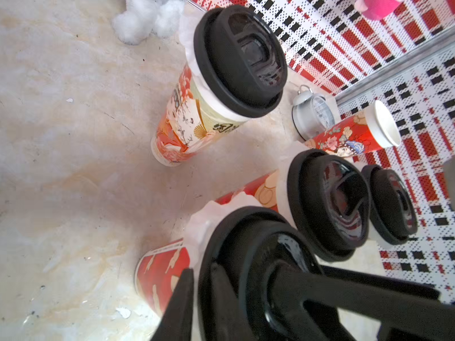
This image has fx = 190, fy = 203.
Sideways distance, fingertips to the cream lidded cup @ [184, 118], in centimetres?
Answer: left by 1.5 centimetres
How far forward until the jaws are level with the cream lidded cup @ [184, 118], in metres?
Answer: 0.123 metres
